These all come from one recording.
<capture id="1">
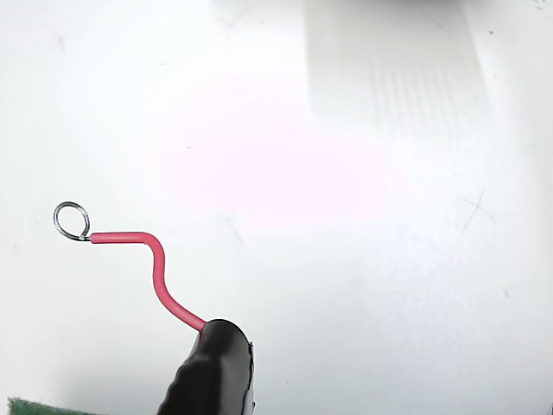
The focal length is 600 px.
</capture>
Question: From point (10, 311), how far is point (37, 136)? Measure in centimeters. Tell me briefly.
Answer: Approximately 8.9 centimeters.

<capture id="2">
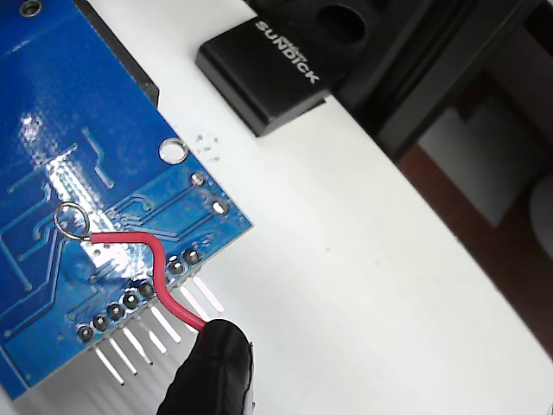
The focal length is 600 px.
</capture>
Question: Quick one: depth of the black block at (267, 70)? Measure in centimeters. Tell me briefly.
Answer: The camera is 24.9 centimeters from the black block at (267, 70).

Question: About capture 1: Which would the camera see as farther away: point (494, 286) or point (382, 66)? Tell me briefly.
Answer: Point (382, 66) sits farther back.

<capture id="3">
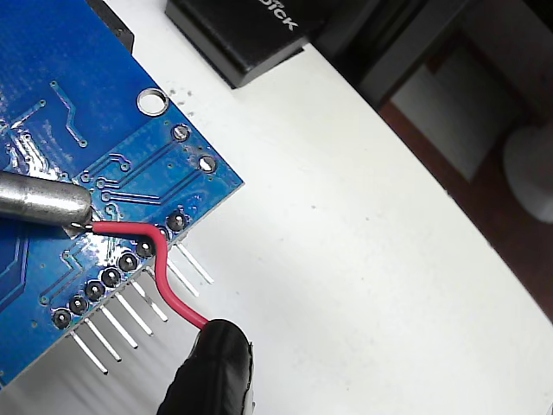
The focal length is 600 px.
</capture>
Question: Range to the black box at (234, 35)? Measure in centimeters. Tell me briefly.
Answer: It's about 22.1 centimeters away.

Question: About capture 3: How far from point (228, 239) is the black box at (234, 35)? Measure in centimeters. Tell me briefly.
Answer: Straight line: 7.9 centimeters.

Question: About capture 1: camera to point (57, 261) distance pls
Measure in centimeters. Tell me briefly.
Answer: It's roughly 24.6 centimeters from the lens.

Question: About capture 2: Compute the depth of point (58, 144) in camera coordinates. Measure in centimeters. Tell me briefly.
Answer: Point (58, 144) sits about 15.2 centimeters away.

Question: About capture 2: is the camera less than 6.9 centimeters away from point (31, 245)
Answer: no

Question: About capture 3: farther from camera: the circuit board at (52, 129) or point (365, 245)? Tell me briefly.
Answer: It would be point (365, 245).

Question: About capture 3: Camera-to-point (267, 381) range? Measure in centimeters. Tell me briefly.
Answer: I'd estimate 20.0 centimeters.

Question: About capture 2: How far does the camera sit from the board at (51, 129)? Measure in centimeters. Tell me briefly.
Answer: Close to 15.3 centimeters.

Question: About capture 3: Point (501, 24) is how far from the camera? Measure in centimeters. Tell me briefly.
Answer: I'd estimate 60.4 centimeters.

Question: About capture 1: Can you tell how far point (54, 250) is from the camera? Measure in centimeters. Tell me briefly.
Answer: About 24.8 centimeters from the camera.

